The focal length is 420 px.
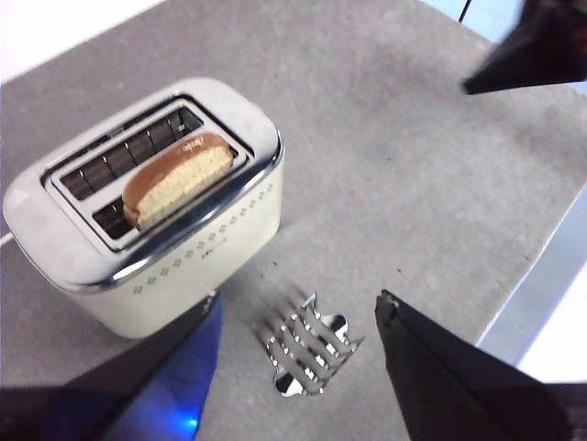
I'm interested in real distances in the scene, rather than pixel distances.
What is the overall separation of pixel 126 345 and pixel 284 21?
639 millimetres

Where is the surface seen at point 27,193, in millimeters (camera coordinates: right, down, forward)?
(-244, -25, 374)

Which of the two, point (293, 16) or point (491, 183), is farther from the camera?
point (293, 16)

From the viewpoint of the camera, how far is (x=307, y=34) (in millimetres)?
788

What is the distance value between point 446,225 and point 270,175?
303mm

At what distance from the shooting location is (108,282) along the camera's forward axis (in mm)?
344

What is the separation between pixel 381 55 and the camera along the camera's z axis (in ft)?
2.527

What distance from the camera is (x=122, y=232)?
0.372m

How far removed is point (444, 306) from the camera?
1.760ft

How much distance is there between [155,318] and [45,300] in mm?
167

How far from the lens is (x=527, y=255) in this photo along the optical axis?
579 millimetres

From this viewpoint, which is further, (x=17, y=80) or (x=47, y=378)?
(x=17, y=80)

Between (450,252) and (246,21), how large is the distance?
567 millimetres

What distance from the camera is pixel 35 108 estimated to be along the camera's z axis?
2.112 feet

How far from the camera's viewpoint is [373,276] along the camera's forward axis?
0.552m

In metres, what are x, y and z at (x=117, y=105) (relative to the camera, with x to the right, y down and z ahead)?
(-0.286, -0.182, 0.657)

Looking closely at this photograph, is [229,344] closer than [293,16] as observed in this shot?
Yes

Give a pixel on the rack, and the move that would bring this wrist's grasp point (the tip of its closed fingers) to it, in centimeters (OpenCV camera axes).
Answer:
(307,356), offset (0.9, 13.4, 36.2)
